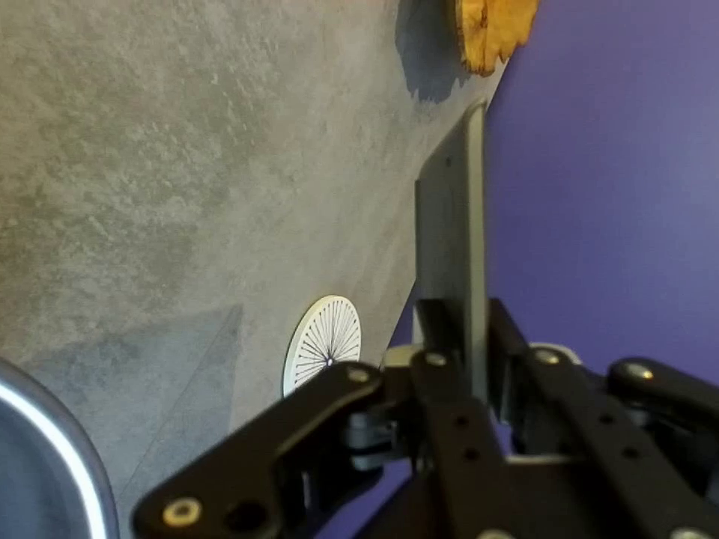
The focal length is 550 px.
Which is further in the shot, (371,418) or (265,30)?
(265,30)

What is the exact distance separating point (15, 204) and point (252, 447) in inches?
6.41

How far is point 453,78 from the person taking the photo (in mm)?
599

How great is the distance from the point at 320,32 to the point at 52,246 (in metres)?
0.225

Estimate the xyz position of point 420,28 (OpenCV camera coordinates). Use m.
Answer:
(0.055, -0.220, 0.501)

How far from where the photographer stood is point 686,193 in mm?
579

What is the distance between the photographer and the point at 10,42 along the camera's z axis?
192 mm

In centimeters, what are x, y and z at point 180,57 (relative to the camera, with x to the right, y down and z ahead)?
(-8.5, -10.1, 26.0)

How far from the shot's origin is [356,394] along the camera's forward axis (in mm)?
112

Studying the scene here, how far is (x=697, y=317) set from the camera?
53.4cm

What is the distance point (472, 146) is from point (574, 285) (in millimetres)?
478

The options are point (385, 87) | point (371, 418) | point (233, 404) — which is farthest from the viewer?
point (385, 87)

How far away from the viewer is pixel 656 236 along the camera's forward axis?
1.870 feet

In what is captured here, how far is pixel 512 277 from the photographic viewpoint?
2.022 ft

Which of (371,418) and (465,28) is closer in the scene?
(371,418)

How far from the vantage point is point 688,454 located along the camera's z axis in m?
0.110

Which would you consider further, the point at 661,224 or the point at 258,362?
the point at 661,224

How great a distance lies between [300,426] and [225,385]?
24.7 cm

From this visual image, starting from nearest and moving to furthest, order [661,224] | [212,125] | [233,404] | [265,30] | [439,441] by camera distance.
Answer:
[439,441] → [212,125] → [265,30] → [233,404] → [661,224]

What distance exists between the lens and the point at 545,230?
615 millimetres

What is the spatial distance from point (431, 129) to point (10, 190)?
0.435 m

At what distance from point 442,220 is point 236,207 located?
17.8 centimetres

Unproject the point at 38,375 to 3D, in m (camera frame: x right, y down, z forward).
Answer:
(-0.133, 0.044, 0.226)
